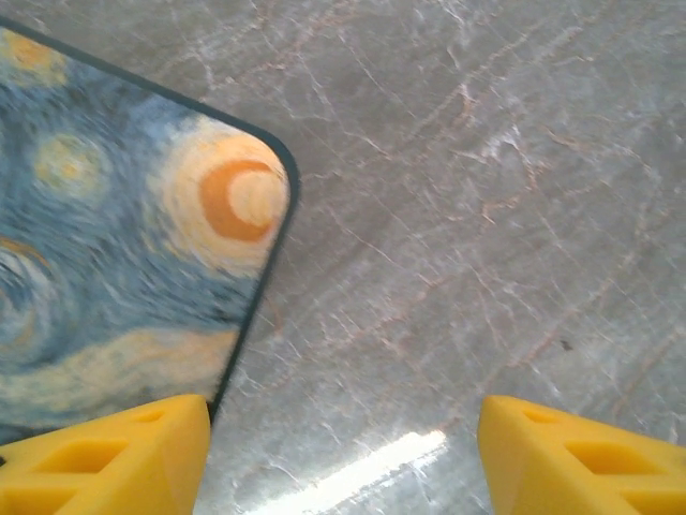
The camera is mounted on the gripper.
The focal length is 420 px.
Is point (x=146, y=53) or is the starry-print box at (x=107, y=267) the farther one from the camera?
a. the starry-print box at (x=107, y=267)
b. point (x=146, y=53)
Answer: b
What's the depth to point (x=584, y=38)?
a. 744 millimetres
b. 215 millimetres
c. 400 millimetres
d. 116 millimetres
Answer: b
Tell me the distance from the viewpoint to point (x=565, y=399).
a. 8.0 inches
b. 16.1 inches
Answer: a
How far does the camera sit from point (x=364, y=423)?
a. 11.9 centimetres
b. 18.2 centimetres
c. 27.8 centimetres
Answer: b
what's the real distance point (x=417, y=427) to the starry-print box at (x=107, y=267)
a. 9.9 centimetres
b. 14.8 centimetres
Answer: b
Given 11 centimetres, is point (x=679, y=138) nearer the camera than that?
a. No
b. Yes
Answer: a
